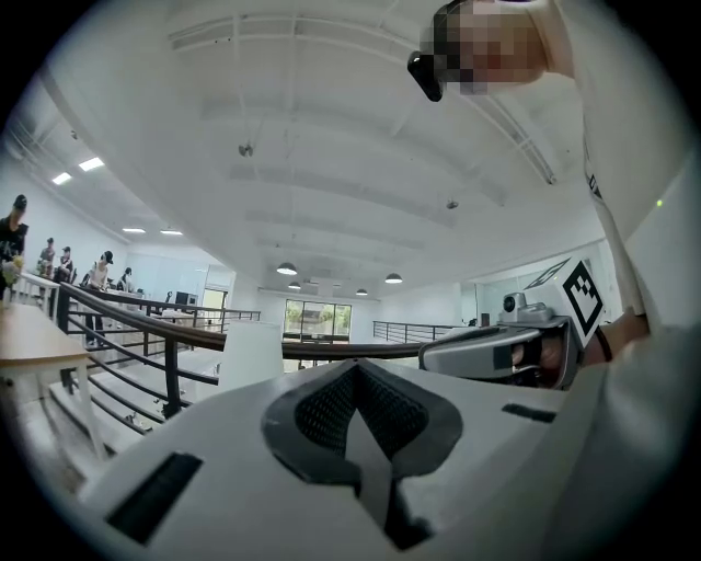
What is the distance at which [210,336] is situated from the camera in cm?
60.7
